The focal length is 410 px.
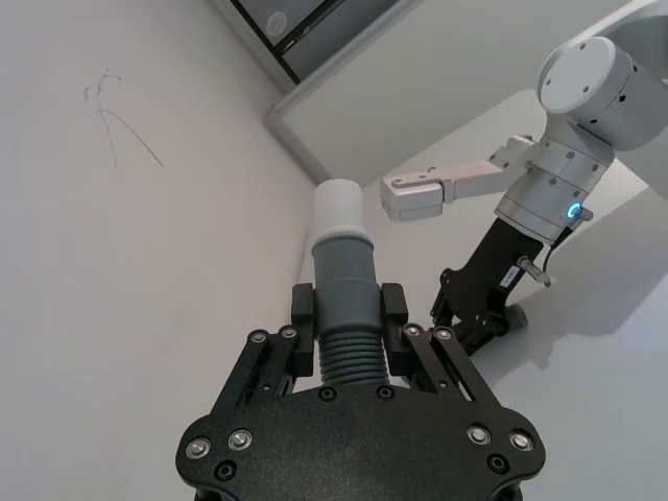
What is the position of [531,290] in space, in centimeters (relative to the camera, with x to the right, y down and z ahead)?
(22.3, 4.3, 45.9)

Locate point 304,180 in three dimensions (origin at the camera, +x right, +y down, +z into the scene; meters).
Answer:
(-0.065, -0.161, 0.921)

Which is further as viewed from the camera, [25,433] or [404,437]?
[25,433]

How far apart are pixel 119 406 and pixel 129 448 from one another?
0.120ft

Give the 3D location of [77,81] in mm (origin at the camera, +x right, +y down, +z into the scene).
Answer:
(-287, -191, 456)

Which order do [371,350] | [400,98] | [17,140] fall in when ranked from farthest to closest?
[400,98] → [17,140] → [371,350]

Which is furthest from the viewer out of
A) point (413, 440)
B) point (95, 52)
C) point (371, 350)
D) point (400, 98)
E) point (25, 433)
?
point (400, 98)

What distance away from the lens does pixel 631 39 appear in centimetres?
29.4

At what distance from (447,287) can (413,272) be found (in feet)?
0.767

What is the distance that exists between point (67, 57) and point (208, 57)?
33.1 centimetres

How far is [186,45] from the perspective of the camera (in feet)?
2.295

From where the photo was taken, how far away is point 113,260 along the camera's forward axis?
16.17 inches

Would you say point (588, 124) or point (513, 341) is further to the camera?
point (513, 341)

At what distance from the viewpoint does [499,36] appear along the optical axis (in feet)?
2.496

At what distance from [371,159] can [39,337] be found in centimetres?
72.8

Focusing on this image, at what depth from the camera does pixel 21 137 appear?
37.2cm

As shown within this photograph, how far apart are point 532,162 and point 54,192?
42.2 centimetres

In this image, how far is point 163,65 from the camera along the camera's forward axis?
2.024ft

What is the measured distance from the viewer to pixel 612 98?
28.3cm

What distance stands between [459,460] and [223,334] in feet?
1.488

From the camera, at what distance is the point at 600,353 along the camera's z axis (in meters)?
0.357

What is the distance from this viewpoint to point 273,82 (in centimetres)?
99.3
